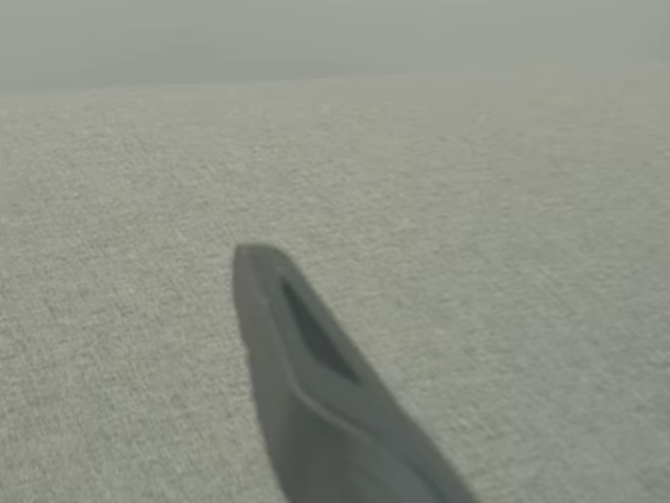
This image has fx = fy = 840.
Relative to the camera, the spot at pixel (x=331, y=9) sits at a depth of 75.8 centimetres.
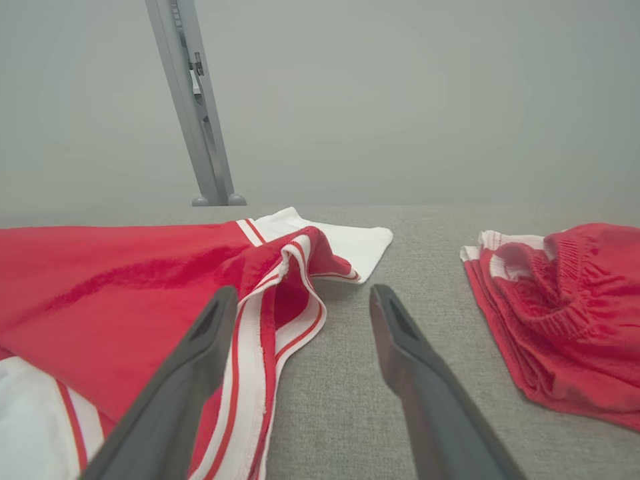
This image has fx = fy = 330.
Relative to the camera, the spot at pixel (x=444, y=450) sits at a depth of 6.3 centimetres.
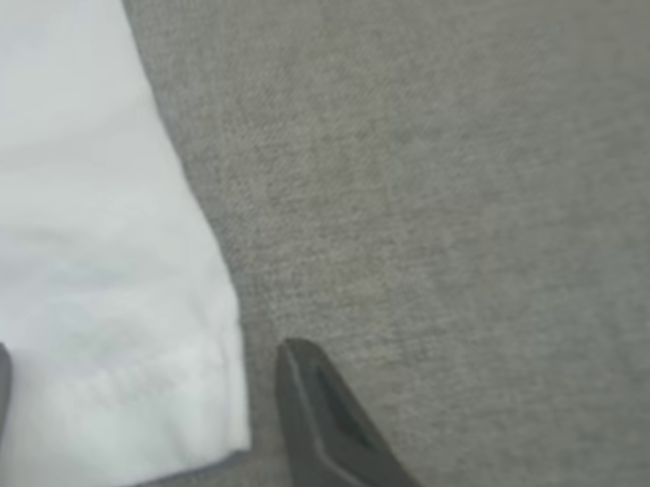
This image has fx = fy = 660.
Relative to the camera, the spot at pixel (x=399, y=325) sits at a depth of 10.1 centimetres.
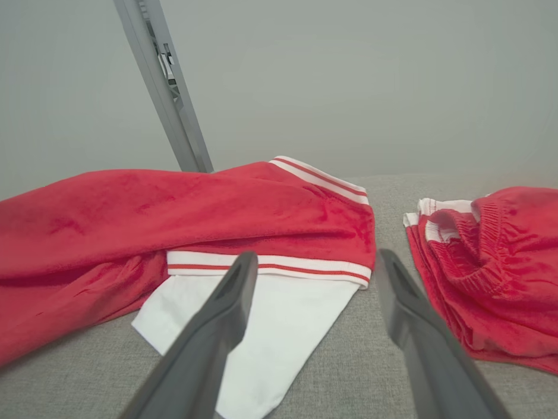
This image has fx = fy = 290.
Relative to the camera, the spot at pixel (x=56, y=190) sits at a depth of 28.9 centimetres.
